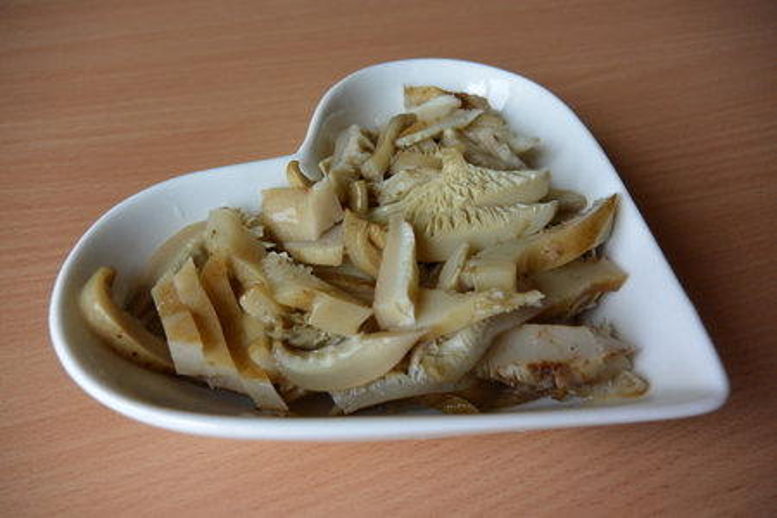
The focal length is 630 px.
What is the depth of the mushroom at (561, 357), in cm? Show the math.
Opposite edges: (476, 373), (645, 380)
Physical size ≈ 5.3 cm
Apparent size = √((645 - 476)² + (380 - 373)²) = 169 px
Depth = focal length · physical size / apparent size = 630 · 5.3 / 169 = 19.8 cm
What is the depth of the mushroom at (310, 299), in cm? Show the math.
Opposite edges: (261, 259), (363, 322)
Physical size ≈ 4.0 cm
Apparent size = √((363 - 261)² + (322 - 259)²) = 120 px
Depth = focal length · physical size / apparent size = 630 · 4.0 / 120 = 21.0 cm
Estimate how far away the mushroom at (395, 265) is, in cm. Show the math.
Opposite edges: (401, 215), (386, 330)
Physical size ≈ 4.0 cm
Apparent size = √((401 - 386)² + (330 - 215)²) = 116 px
Depth = focal length · physical size / apparent size = 630 · 4.0 / 116 = 21.7 cm
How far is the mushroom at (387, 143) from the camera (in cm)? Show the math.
Opposite edges: (405, 113), (368, 179)
Physical size ≈ 3.2 cm
Apparent size = √((405 - 368)² + (179 - 113)²) = 76 px
Depth = focal length · physical size / apparent size = 630 · 3.2 / 76 = 26.5 cm
